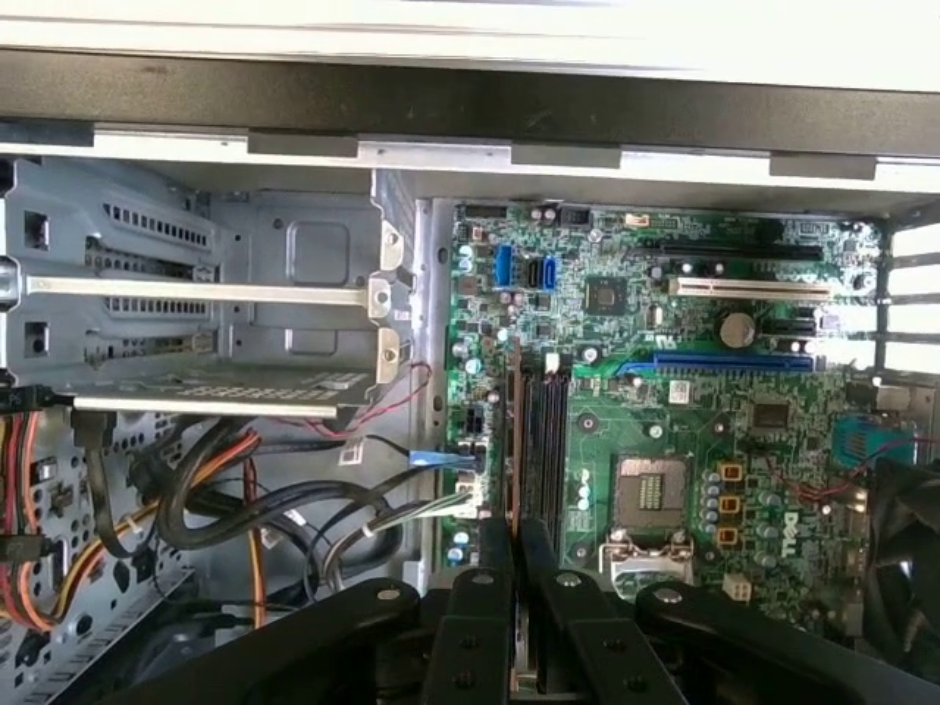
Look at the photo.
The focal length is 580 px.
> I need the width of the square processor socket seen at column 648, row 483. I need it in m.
That'd be about 0.041 m.
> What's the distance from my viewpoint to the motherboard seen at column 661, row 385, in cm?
Roughly 32.7 cm.
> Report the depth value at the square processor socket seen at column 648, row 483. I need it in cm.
33.0 cm, roughly.
